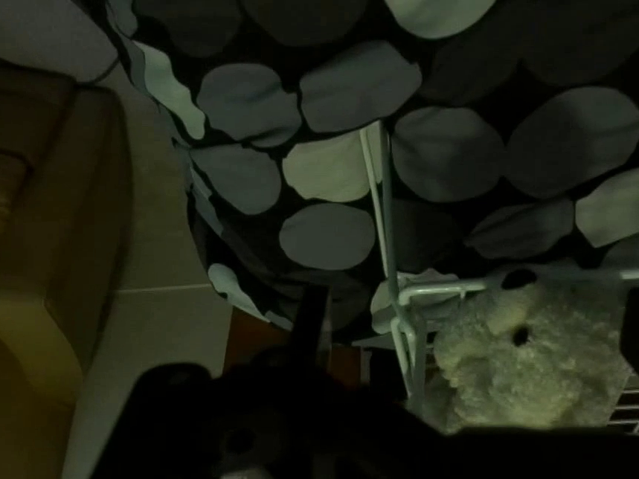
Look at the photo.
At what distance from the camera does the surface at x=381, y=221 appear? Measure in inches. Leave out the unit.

19.7

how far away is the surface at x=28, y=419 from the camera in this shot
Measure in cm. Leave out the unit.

140.7

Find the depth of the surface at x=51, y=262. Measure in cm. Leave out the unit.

107.0

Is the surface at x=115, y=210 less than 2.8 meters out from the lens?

yes

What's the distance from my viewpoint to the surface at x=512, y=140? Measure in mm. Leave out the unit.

380

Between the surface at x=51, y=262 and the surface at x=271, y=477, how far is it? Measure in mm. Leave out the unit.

1072

